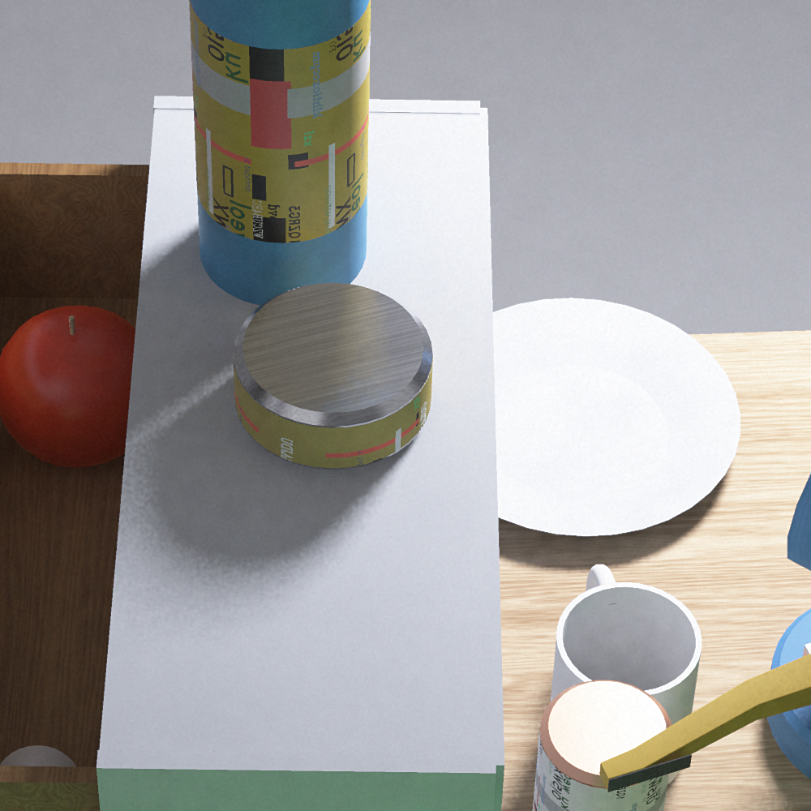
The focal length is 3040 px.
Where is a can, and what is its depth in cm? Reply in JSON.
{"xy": [332, 375], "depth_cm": 128.1}
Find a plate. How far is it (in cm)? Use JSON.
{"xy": [605, 418], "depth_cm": 179.9}
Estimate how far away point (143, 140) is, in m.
2.896
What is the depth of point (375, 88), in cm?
295.4
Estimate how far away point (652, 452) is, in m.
1.781
